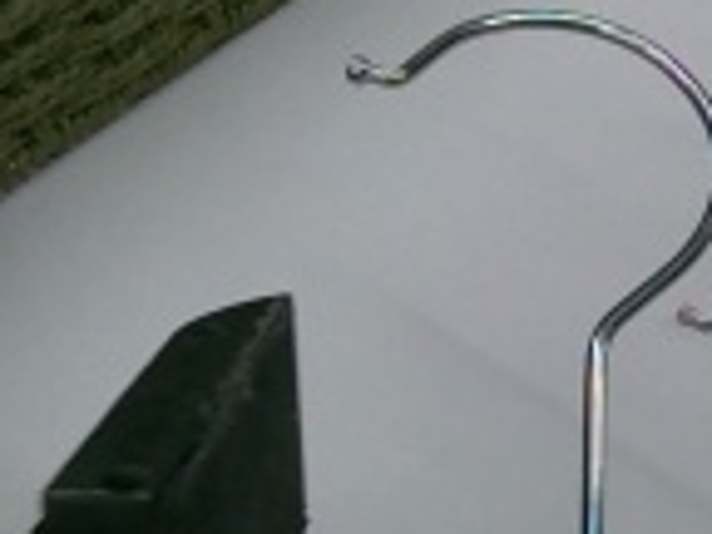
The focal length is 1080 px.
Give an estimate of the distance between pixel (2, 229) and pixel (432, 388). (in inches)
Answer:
roughly 4.9 inches
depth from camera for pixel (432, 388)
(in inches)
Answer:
I'd say 8.9 inches.
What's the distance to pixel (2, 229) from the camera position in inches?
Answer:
Maybe 11.2 inches.
